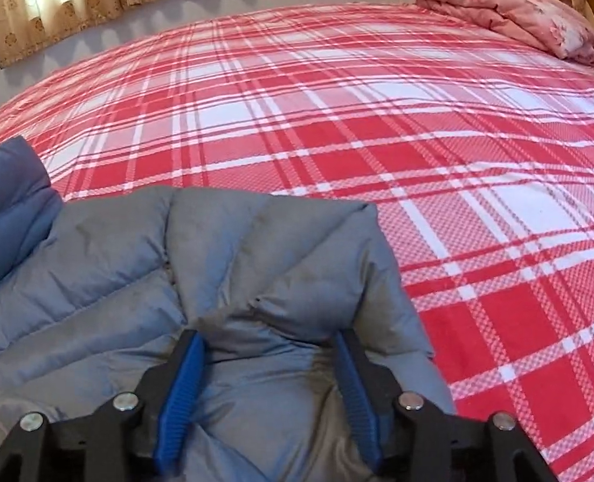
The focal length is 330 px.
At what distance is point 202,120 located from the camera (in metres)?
0.260

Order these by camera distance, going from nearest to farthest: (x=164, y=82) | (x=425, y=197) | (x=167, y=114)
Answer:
(x=425, y=197) → (x=167, y=114) → (x=164, y=82)

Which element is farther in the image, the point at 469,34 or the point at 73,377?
the point at 469,34

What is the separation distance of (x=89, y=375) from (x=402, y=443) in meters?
0.105

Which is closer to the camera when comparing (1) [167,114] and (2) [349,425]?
(2) [349,425]

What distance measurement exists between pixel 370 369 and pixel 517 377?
0.232ft

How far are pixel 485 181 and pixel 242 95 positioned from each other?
8.96 inches

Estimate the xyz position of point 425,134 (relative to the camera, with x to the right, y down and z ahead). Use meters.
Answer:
(0.095, -0.078, 0.220)

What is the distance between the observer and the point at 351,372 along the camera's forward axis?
0.288ft

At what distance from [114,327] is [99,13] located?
1.968 m

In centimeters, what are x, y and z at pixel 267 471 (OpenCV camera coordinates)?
(-0.7, 6.5, 7.7)

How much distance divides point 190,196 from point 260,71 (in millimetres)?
261

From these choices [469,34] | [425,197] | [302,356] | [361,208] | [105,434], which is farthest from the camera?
[469,34]

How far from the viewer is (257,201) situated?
5.81 inches

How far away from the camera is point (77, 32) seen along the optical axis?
1.274 metres

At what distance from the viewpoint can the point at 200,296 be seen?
11.7 centimetres

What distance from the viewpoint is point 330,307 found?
10.9cm

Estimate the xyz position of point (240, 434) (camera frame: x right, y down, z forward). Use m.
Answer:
(-0.015, 0.057, 0.084)

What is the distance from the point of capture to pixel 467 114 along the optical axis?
0.244 meters

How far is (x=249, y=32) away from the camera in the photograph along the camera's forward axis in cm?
55.5

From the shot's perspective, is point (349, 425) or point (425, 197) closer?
point (349, 425)

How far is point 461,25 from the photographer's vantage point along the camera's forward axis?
600 millimetres

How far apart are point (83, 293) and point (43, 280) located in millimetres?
28
